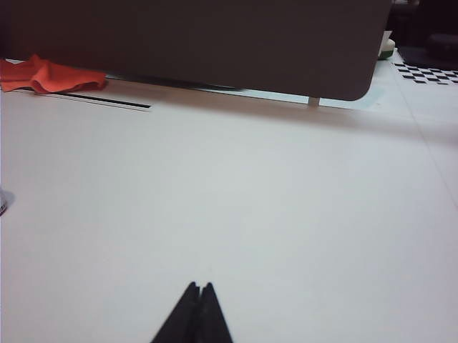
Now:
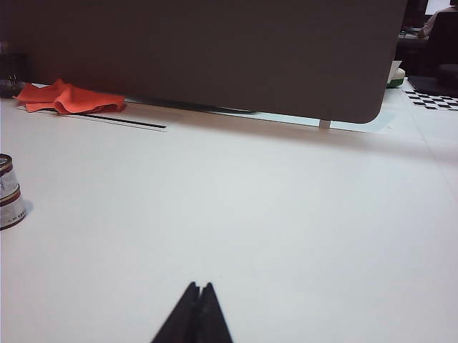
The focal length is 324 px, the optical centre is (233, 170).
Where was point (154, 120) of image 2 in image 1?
[137, 99]
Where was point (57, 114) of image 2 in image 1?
[34, 94]
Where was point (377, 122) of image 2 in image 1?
[366, 98]
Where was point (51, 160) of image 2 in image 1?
[30, 146]
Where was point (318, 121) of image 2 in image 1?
[307, 98]
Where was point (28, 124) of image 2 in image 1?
[4, 106]
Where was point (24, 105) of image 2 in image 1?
[0, 84]
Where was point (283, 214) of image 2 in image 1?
[273, 201]
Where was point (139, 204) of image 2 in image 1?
[125, 194]
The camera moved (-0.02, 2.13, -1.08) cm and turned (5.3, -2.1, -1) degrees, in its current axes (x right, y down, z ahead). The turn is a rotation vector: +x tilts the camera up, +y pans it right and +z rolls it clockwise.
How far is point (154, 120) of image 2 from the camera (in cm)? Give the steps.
In image 1: (137, 99)
Lens distortion: small
With the camera's turn undone = (137, 99) rotated by (-5.3, 2.1, 1) degrees = (152, 129)
Disparity in y = 129 - 120 = 9 px, too small to triangulate
Estimated depth: about 72.6 cm
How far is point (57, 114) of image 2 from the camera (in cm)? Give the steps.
In image 1: (34, 94)
Lens distortion: small
With the camera's turn undone = (34, 94) rotated by (-5.3, 2.1, 1) degrees = (54, 123)
Disparity in y = 123 - 114 = 9 px, too small to triangulate
Estimated depth: about 74.0 cm
